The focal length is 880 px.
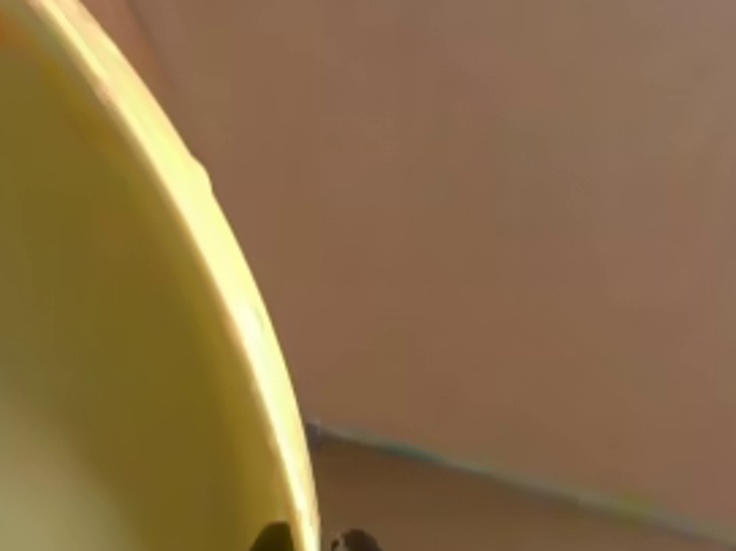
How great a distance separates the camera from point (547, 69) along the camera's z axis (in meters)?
0.44

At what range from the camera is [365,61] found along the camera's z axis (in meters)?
0.48

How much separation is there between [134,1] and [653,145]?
29.3 cm

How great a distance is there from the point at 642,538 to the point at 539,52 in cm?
47.2

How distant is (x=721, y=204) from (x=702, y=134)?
4.8 centimetres

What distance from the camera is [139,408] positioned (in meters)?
0.10

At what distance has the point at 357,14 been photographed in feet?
1.49

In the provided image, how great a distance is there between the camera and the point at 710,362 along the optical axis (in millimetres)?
572

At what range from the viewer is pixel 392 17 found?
0.45m

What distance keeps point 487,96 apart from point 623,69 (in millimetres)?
72

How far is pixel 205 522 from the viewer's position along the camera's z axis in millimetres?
97

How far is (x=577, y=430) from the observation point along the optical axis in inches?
27.40

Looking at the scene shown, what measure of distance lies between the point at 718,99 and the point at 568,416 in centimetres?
32.6

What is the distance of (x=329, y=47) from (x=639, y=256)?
0.22 m

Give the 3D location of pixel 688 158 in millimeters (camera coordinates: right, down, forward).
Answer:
(162, -60, 456)

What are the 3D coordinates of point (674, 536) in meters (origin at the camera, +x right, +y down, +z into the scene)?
(0.248, 0.212, 0.738)

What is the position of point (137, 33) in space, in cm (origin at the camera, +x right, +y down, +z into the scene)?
(-13.3, -13.9, 49.5)

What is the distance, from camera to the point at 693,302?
535 millimetres
